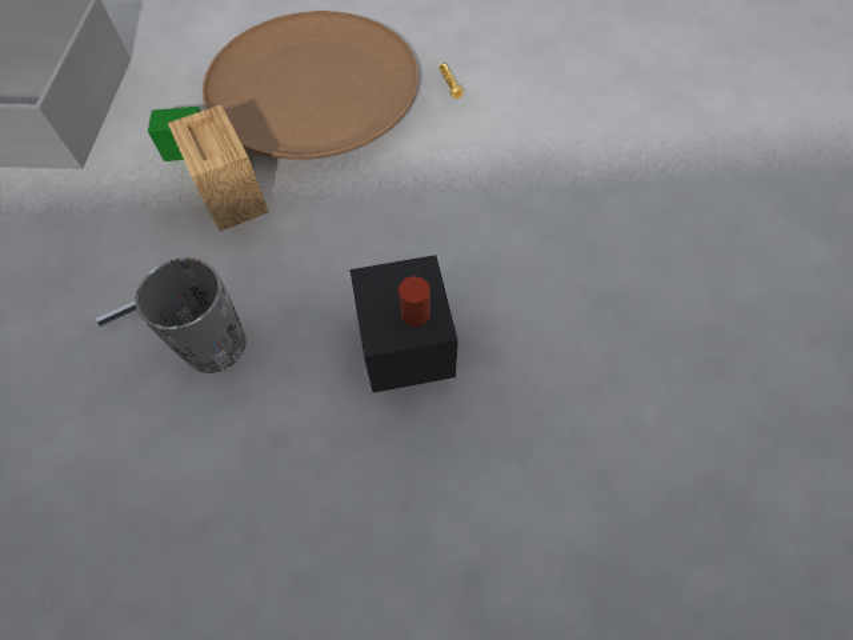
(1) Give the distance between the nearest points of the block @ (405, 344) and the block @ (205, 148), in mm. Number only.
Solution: 126
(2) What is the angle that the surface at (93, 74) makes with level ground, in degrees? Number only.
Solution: 90
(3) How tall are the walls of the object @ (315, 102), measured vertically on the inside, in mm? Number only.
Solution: 15
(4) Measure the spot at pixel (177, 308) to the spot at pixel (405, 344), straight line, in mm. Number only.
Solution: 170
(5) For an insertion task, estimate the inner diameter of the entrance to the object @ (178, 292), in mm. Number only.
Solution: 49
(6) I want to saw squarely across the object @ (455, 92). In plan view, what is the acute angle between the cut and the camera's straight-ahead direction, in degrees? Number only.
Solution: 71
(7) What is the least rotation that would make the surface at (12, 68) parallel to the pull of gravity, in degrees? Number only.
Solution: 90
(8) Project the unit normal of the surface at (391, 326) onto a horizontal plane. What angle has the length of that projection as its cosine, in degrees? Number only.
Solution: 90
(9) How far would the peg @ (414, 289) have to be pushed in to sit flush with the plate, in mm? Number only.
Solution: 30
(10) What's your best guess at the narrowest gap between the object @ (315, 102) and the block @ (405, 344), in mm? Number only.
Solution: 149
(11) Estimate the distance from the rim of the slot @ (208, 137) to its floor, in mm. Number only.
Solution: 7
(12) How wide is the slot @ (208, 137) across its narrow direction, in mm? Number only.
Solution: 22
